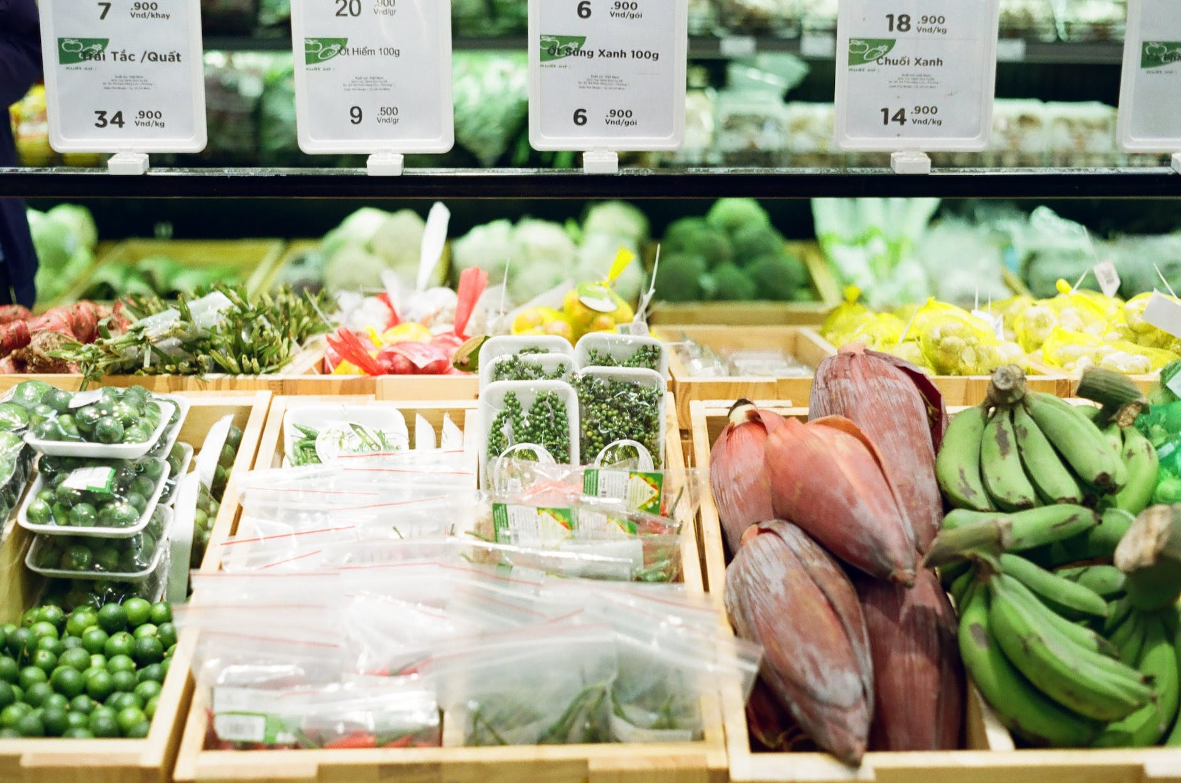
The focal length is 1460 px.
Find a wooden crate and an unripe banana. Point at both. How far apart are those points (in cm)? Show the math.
Wooden crate: at (196, 257), depth ≈ 218.3 cm
Unripe banana: at (1013, 685), depth ≈ 120.5 cm
Gap in the image plane ≈ 104.1 cm
Depth gap = 218.3 - 120.5 = 97.8 cm
Distance = sqrt(gap in the image plane^2 + depth gap^2) = sqrt(104.1^2 + 97.8^2) = 142.8 cm
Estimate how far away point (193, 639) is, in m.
1.250
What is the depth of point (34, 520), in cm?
138.9
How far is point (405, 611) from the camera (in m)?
1.269
